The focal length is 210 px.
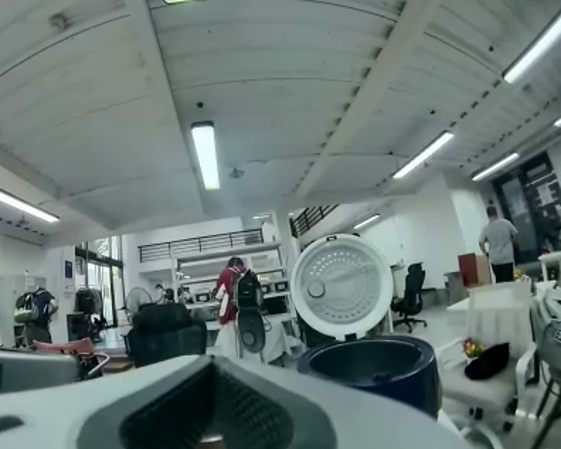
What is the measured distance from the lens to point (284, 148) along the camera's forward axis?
2935 mm

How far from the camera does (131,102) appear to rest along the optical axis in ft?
4.86

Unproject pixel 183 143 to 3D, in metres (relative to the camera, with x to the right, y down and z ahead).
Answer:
(-0.947, -0.863, 2.004)

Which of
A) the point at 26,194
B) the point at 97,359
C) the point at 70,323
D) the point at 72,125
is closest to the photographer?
the point at 97,359

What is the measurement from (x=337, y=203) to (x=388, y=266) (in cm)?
434.2

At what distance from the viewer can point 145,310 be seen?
3.552ft

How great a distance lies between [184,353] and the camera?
1.07 meters

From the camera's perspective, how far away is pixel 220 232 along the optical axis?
5.40 m

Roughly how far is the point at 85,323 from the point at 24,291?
1925mm

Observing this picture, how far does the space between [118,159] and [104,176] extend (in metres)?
0.44

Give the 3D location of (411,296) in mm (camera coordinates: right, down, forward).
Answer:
(2243, 1115, 3411)

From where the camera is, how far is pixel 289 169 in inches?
139.01

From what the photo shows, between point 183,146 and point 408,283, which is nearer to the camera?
point 183,146

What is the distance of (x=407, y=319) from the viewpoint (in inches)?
139.82

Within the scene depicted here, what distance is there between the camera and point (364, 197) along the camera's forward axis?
16.222 ft

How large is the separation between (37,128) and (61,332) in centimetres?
445.6

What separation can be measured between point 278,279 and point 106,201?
3.18 metres

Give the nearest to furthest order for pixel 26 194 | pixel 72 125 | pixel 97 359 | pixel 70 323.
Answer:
pixel 97 359 → pixel 72 125 → pixel 26 194 → pixel 70 323

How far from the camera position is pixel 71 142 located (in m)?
1.48

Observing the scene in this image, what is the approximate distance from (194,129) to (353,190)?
12.994 feet

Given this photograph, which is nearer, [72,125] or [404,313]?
[72,125]

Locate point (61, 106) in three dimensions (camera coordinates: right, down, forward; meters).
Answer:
(-1.744, -1.129, 1.122)

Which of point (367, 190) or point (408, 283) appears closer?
point (408, 283)
